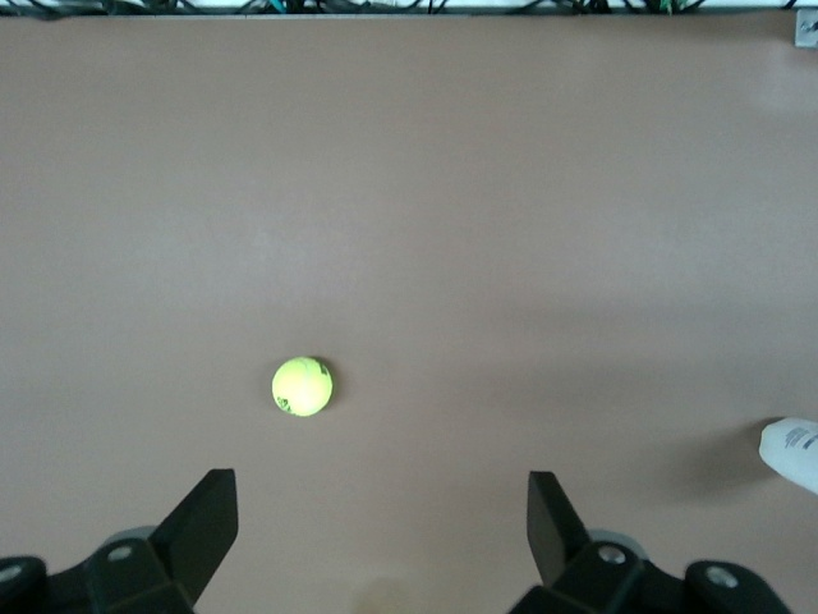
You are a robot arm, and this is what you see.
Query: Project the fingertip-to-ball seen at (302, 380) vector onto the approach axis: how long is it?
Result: 40.4 centimeters.
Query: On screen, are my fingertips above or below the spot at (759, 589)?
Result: Above.
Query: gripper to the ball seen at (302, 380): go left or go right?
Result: left
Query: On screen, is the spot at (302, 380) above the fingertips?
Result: Yes.
